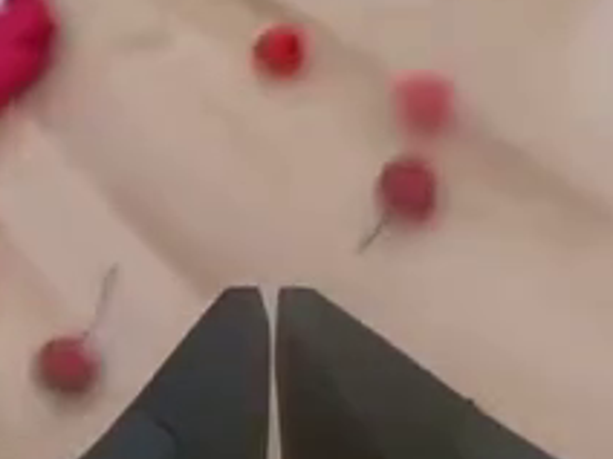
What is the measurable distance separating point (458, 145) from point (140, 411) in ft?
1.16

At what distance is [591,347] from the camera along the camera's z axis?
13.74 inches

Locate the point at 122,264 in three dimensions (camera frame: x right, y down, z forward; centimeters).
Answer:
(-8.1, 1.5, 41.0)

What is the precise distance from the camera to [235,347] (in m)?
0.09

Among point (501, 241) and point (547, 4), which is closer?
point (501, 241)

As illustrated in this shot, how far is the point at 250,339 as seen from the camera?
0.298ft

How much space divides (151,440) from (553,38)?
1.325 ft

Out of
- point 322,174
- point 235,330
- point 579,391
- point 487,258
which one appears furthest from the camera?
point 322,174

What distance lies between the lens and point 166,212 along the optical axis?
423mm

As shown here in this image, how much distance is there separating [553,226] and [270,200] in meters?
0.12

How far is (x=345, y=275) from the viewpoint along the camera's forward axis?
0.38 meters

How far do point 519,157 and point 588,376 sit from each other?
0.10 m

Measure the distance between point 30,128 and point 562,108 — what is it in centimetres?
25.9

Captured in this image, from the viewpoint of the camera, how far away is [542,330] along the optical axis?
14.02 inches

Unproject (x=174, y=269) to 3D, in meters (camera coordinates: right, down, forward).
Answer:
(-0.057, 0.017, 0.402)

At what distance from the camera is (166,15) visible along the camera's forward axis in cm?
50.6

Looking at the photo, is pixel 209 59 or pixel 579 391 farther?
pixel 209 59

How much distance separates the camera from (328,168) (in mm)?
419

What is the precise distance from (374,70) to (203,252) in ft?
0.41

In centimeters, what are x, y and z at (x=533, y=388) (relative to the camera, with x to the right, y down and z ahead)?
(7.7, 5.4, 34.3)

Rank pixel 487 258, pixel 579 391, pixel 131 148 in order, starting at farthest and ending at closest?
1. pixel 131 148
2. pixel 487 258
3. pixel 579 391

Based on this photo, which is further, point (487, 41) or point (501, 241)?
point (487, 41)

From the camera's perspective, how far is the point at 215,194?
423 mm
